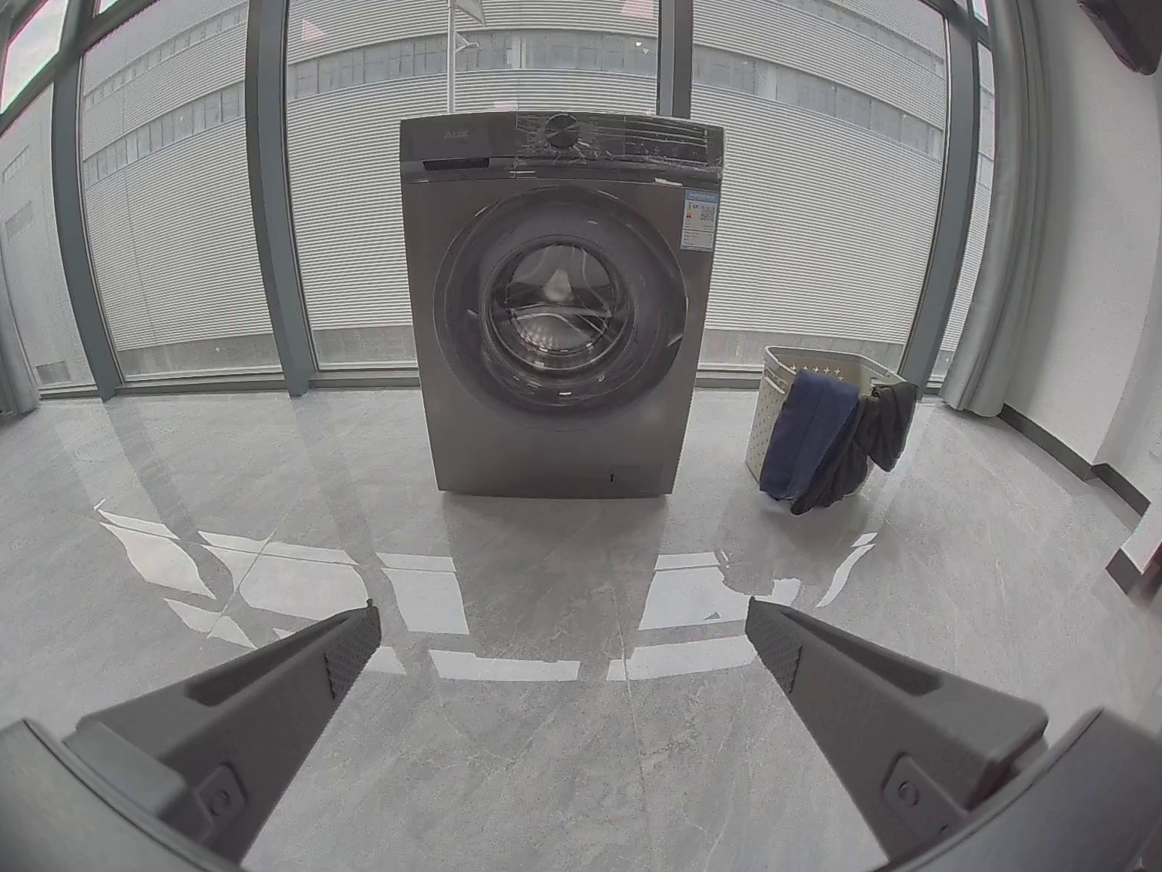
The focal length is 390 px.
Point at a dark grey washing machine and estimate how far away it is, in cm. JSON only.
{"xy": [558, 236], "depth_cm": 68.0}
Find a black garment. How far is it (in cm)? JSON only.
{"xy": [878, 429], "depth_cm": 80.2}
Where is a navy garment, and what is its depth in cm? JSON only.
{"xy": [818, 413], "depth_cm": 76.7}
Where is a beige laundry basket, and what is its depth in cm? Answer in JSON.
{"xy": [853, 369], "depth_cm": 100.1}
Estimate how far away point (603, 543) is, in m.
0.843
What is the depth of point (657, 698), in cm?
53.0
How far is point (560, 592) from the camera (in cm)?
72.5
